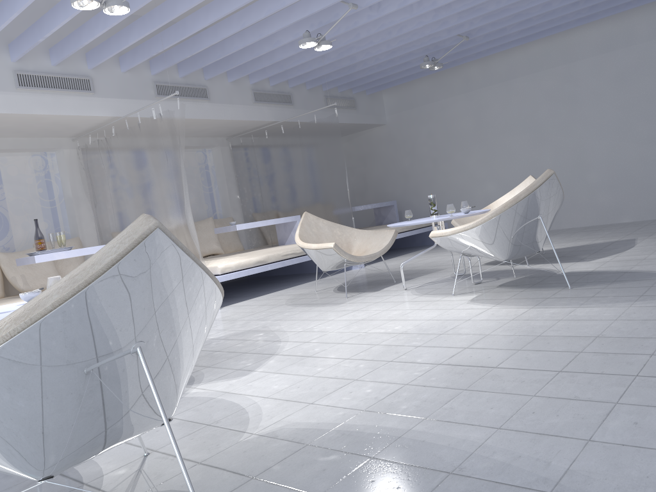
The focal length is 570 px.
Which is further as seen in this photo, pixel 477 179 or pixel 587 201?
pixel 477 179

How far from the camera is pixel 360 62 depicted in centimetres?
723

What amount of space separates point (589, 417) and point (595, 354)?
2.04 feet

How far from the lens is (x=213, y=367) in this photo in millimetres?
2988

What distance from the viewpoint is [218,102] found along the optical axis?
6.67 meters

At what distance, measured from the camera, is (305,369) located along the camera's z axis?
264cm

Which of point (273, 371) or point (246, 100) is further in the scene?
point (246, 100)

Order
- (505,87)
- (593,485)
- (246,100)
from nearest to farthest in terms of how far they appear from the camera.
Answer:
(593,485) < (246,100) < (505,87)

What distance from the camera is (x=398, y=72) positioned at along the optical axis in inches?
303

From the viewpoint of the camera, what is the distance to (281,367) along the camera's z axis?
9.05 feet

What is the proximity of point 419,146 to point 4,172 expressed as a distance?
5.74 meters

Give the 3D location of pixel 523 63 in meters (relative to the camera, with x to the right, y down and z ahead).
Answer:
(2.66, -2.49, 7.73)

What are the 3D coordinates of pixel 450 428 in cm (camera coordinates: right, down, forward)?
(37, 55, 171)

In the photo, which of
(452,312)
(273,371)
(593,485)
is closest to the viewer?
(593,485)

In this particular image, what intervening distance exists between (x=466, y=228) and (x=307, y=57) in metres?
3.64

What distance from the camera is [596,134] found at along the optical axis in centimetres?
727

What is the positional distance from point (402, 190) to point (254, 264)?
4.36 m

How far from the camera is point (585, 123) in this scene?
7338 mm

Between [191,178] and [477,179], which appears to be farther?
[477,179]

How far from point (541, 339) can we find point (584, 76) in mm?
5901

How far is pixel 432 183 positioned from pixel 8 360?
27.0 ft

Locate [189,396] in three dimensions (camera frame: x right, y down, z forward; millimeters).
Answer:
(-612, 665, 2517)

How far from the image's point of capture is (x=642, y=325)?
2.47 m
